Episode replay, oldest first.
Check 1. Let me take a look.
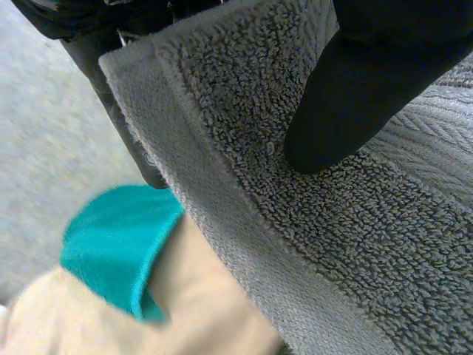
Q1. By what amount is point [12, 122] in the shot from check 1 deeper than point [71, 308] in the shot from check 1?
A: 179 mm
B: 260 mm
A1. B

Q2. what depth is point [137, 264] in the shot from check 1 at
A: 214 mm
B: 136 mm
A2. A

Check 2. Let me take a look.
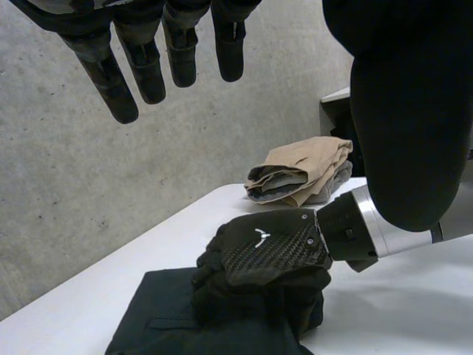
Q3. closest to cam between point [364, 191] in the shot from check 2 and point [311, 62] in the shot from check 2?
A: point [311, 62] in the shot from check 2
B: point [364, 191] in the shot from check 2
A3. B

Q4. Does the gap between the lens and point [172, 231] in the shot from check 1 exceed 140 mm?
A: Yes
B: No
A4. A

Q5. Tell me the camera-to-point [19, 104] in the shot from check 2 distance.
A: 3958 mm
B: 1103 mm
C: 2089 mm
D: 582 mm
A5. D

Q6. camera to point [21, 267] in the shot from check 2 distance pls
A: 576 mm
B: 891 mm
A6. A

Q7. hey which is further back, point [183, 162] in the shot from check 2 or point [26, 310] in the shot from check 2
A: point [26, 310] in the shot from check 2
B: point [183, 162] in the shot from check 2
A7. B

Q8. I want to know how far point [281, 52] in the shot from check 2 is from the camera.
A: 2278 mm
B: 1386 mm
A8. B

